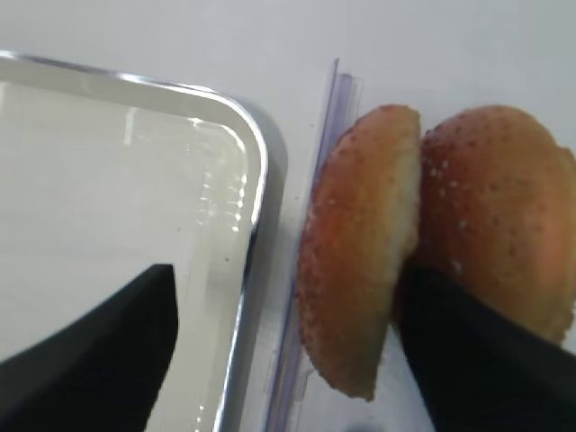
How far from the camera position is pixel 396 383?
205 mm

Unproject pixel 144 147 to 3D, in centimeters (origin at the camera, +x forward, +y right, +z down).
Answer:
(20.0, -6.7, -2.5)

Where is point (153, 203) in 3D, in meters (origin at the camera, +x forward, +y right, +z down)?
(0.202, -0.063, 0.001)

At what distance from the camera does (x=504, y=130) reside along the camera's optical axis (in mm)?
122

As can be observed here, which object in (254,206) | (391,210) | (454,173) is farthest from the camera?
(254,206)

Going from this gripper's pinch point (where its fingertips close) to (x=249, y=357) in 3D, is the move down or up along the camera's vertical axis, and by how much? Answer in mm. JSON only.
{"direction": "down", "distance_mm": 48}

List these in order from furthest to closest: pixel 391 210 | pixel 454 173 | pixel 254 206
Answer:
pixel 254 206 > pixel 454 173 > pixel 391 210

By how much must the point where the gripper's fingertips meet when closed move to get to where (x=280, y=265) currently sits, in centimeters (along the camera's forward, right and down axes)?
(8.1, -0.4, 0.4)

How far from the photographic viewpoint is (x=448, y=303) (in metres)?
0.094

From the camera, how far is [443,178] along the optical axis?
12.7 cm

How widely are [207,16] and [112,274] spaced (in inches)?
4.92

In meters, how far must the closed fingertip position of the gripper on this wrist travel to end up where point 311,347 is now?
0.017

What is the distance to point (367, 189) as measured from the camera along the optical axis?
10.5 centimetres

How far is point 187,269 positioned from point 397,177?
0.130m

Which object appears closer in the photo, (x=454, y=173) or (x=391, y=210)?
(x=391, y=210)

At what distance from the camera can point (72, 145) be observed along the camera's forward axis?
0.658 feet

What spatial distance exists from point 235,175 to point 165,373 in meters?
0.104

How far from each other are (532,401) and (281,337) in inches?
6.00

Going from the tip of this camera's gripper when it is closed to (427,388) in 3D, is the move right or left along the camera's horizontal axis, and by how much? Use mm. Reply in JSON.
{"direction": "right", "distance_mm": 33}

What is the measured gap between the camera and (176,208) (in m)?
0.202

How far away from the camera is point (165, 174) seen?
0.660 ft

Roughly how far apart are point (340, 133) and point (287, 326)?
9.3cm

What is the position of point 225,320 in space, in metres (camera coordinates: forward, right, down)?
(0.205, -0.030, 0.055)

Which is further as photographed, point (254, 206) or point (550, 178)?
point (254, 206)

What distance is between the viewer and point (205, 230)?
7.98 inches

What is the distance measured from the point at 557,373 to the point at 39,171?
0.209 metres

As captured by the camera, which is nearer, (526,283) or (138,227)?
(526,283)
